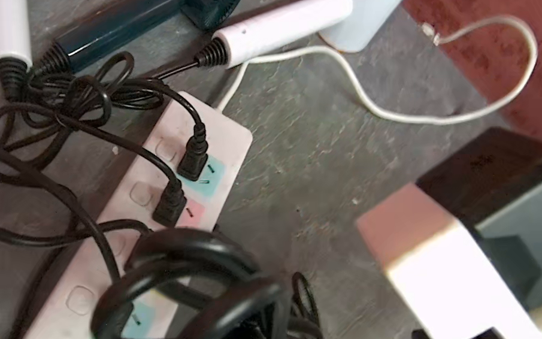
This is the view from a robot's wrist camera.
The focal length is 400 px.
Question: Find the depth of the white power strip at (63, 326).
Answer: 9.1 inches.

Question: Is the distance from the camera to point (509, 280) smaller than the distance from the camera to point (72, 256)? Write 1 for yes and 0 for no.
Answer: 1

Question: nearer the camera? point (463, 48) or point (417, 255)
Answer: Point (417, 255).

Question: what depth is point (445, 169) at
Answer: 4.7 inches.

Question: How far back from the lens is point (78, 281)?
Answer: 9.7 inches.

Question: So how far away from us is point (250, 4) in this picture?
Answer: 18.7 inches.

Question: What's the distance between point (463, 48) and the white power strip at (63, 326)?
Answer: 24.1 inches.

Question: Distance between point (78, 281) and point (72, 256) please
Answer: 1.5 inches.

